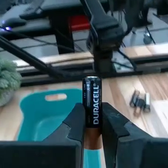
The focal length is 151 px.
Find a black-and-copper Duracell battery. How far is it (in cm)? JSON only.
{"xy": [91, 100], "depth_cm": 9.5}
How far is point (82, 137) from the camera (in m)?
0.064
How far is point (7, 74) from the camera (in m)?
0.361
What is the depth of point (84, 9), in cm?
44.8
